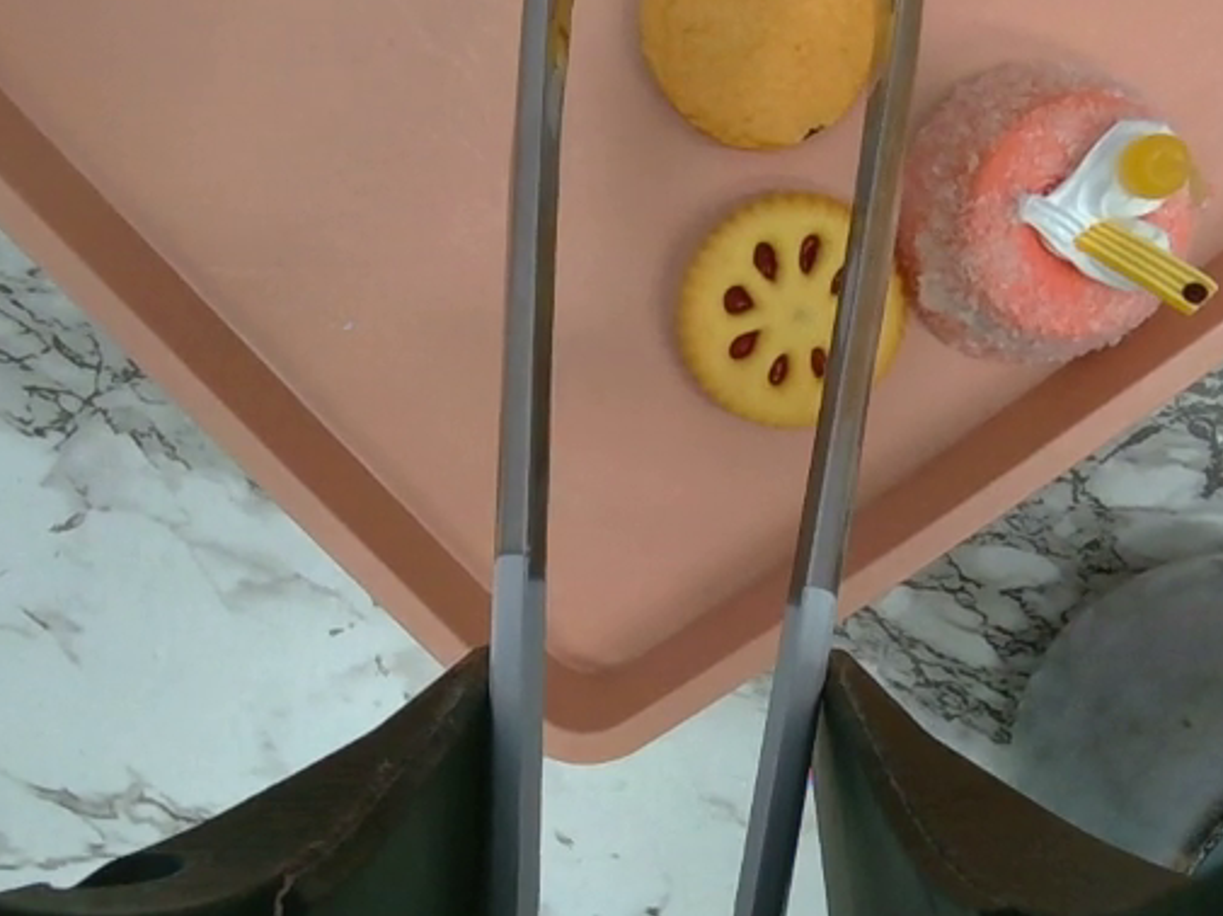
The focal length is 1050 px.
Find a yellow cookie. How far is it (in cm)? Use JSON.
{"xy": [778, 306], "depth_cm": 20.3}
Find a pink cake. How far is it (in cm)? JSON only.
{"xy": [1032, 209], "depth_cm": 17.9}
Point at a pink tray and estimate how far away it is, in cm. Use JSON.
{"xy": [282, 233], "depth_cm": 21.0}
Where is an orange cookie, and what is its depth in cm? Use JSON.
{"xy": [756, 35], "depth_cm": 19.0}
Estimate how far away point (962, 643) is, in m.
0.259
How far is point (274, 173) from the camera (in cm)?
20.6
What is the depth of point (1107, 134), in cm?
17.4
